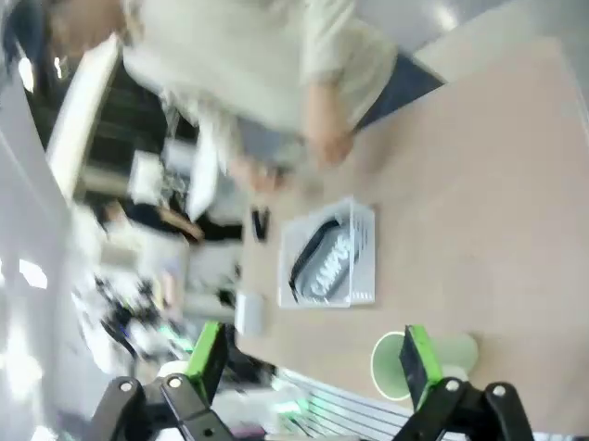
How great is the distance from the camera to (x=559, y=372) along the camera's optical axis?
0.987 ft

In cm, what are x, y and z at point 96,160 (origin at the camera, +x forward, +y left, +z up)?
(532.5, 358.6, 110.4)

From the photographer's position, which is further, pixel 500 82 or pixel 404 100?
pixel 404 100

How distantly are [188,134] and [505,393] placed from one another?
20.417 ft

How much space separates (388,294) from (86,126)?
582.4 centimetres

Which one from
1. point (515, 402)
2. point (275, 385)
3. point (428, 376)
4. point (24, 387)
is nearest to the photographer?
point (515, 402)

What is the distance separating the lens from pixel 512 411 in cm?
7.2

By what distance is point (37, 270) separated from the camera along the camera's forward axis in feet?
11.04

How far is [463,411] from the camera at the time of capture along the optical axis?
3.35 inches

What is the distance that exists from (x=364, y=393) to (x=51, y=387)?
5396 millimetres

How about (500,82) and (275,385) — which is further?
(275,385)

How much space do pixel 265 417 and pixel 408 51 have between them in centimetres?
202.0

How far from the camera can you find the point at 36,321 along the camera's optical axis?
3294mm

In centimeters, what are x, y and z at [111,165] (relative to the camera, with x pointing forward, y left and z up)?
(545.9, 332.6, 102.0)

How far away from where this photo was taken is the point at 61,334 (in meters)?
4.27

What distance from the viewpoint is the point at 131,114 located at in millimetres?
5493

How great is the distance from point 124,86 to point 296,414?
20.449 feet

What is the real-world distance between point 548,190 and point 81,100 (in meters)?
6.19

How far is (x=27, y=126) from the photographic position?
245.4 centimetres

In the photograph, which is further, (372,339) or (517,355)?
(372,339)

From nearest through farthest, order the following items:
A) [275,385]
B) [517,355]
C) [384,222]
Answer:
[517,355] < [384,222] < [275,385]

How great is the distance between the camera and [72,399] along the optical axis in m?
4.08

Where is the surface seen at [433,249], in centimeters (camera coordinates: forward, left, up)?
(54.1, -23.8, -4.9)
